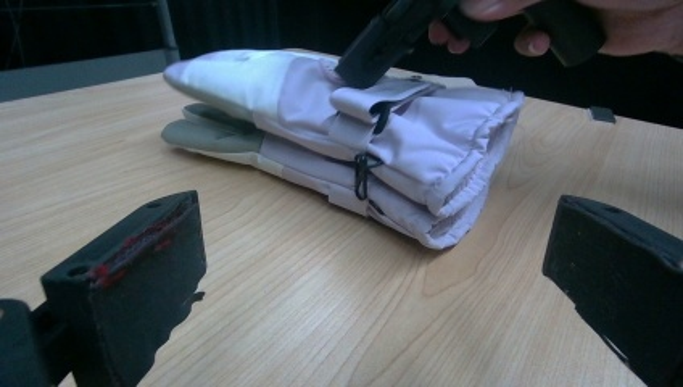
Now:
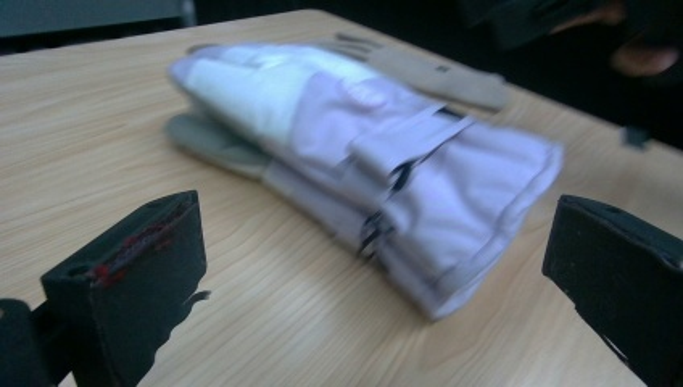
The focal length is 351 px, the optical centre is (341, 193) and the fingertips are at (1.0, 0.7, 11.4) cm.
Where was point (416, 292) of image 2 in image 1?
[408, 222]
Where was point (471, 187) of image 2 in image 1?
[444, 123]
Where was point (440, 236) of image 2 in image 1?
[421, 157]
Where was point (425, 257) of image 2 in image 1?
[410, 174]
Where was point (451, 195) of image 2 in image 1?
[428, 130]
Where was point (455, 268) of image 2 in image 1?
[439, 178]
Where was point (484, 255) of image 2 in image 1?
[463, 165]
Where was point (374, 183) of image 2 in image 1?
[357, 128]
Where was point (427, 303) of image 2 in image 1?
[420, 229]
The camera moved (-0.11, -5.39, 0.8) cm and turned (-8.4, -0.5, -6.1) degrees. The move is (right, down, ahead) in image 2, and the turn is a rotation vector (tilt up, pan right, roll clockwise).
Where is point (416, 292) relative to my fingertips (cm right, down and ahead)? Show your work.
In image 1: (408, 222)
Lens distortion: small
Corrected for the turn = (408, 222) rotated by (8.4, 0.5, 6.1) degrees = (410, 178)
Shift in y = 178 - 292 = -114 px
Pixels from centre = 178 - 193 = -15 px
Depth = (focal length * move down - pixels from centre * move ahead) / shift = (351 * (-5.39) - (-15) * 0.8) / (-114) = (-1891.89 - (-12)) / (-114) = -1879.89 / (-114) = 16.5 cm
Right of the camera = (x - centre x) * depth / focal length = (416 - 341) * 16.5 / 351 = 3.5 cm
Down from the camera = (y - centre y) * depth / focal length = (292 - 193) * 16.5 / 351 = 4.7 cm
Offset = (right, down, depth) - fingertips = (3.5, 4.7, 16.5) - (1.0, 0.7, 11.4) = (2.5, 4.0, 5.1) cm
Between the fingers? no
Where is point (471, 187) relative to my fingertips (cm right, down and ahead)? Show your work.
In image 1: (444, 123)
Lens distortion: small
Corrected for the turn = (444, 123) rotated by (8.4, 0.5, 6.1) degrees = (461, 80)
Shift in y = 80 - 187 = -107 px
Pixels from centre = 80 - 193 = -113 px
Depth = (focal length * move down - pixels from centre * move ahead) / shift = (351 * (-5.39) - (-113) * 0.8) / (-107) = (-1891.89 - (-90.4)) / (-107) = -1801.49 / (-107) = 16.8 cm
Right of the camera = (x - centre x) * depth / focal length = (471 - 341) * 16.8 / 351 = 6.2 cm
Down from the camera = (y - centre y) * depth / focal length = (187 - 193) * 16.8 / 351 = -0.3 cm
Offset = (right, down, depth) - fingertips = (6.2, -0.3, 16.8) - (1.0, 0.7, 11.4) = (5.2, -1.0, 5.4) cm
Between the fingers? no
